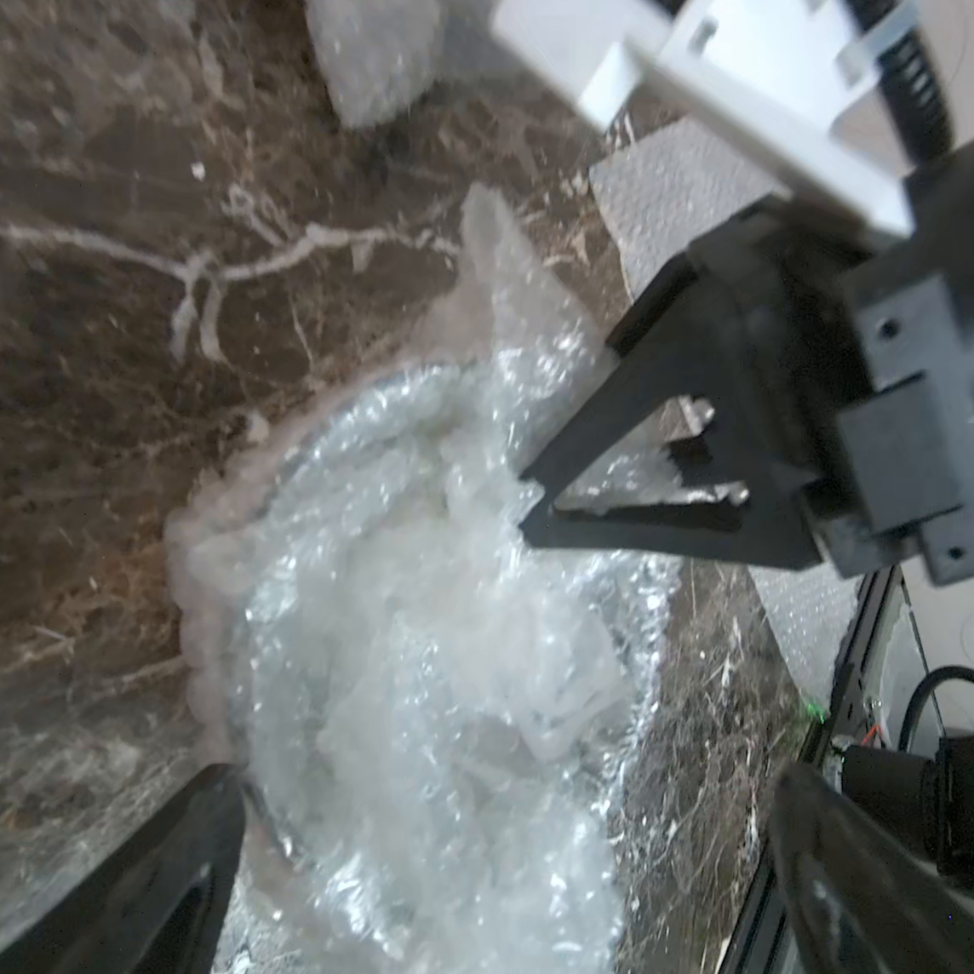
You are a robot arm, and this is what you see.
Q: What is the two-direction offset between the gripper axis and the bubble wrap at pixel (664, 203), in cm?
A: Shift 10.3 cm right and 6.6 cm up.
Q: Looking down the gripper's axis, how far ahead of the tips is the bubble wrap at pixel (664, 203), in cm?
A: 33.9 cm along the approach axis.
